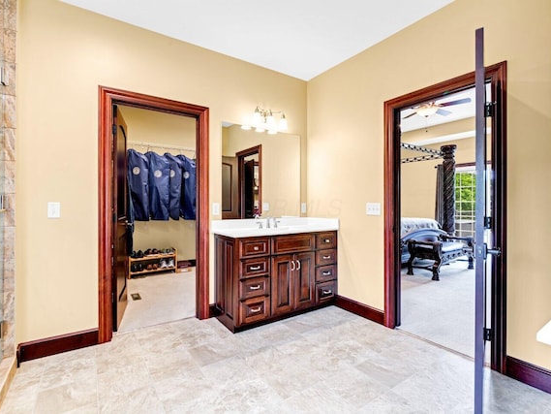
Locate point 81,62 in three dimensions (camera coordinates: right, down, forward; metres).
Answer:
(-1.58, -1.18, 2.42)

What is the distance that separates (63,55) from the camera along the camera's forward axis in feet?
7.72

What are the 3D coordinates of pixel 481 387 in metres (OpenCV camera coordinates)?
(0.94, 0.82, 1.32)

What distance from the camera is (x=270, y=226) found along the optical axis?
3.48 metres

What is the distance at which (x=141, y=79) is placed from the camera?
8.81 ft

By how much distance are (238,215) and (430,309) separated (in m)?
2.36

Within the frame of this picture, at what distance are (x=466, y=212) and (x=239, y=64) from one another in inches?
261

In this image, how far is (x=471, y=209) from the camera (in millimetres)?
6979

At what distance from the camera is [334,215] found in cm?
345

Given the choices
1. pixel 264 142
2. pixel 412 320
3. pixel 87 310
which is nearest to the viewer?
pixel 87 310

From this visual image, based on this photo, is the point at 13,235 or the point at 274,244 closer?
the point at 13,235

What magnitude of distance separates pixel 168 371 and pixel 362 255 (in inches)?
80.9

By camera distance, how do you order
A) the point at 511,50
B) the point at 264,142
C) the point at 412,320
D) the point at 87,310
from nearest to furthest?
the point at 511,50
the point at 87,310
the point at 412,320
the point at 264,142

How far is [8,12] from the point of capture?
6.85 ft

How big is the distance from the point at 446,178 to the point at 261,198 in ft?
13.4

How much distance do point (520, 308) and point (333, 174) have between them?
2072mm

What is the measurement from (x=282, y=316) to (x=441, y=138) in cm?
569

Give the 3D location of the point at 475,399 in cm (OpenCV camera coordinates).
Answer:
(94, 90, 136)

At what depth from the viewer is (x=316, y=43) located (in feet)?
9.51

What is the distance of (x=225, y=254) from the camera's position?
2.81 metres

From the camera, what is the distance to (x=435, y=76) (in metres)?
2.43

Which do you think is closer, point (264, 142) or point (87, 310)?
point (87, 310)
